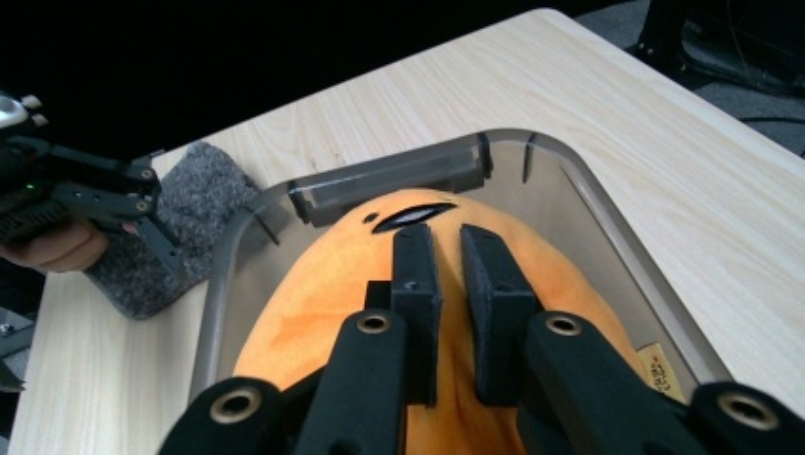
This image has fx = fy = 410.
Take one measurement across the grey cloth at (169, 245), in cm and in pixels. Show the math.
Physical size ≈ 14.2 cm
Edge pixels: (116, 306), (237, 167)
Size in the image = √((237 - 116)² + (306 - 167)²) = 184 px
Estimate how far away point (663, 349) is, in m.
0.129
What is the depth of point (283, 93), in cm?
91.5
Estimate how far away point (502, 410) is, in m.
0.080
